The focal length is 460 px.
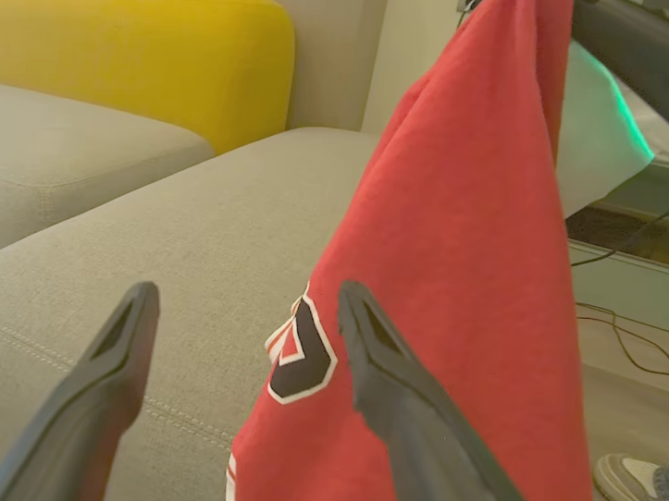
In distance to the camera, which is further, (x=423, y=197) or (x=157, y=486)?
(x=157, y=486)

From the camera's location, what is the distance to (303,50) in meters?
1.27

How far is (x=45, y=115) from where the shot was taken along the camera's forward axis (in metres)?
0.94

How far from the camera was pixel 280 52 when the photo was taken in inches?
46.12

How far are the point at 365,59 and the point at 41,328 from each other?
117.3 cm

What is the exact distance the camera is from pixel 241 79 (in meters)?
1.11

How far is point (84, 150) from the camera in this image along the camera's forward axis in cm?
78.6

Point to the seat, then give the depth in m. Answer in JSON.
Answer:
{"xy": [153, 236], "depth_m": 0.521}

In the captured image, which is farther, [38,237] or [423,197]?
[38,237]

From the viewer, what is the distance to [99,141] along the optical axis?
0.84 meters

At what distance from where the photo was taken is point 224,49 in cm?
107.2

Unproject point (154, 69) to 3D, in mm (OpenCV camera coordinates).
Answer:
(-482, -491, 1148)

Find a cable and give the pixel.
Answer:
(624, 339)

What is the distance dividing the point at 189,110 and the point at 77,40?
0.44m

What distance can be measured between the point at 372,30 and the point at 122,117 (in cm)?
73.6

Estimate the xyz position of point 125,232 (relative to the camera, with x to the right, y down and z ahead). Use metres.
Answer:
(-0.254, -0.022, 0.518)

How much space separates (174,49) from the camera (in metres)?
1.11

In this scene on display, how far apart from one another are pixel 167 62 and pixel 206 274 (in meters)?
0.90
